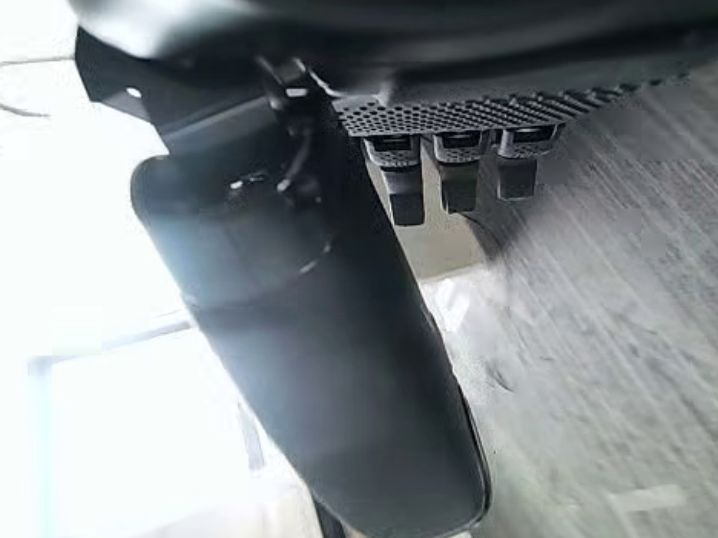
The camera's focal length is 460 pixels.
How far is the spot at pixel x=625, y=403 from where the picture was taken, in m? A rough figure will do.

Roughly 0.94m

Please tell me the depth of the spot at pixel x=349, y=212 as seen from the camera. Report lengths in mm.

Roughly 75mm

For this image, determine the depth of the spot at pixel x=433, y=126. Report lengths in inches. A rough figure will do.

Roughly 4in

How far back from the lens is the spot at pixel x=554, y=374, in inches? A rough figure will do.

Roughly 45in

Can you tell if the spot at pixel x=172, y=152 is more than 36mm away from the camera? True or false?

True

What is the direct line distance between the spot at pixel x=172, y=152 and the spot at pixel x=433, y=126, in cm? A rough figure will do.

Roughly 6cm

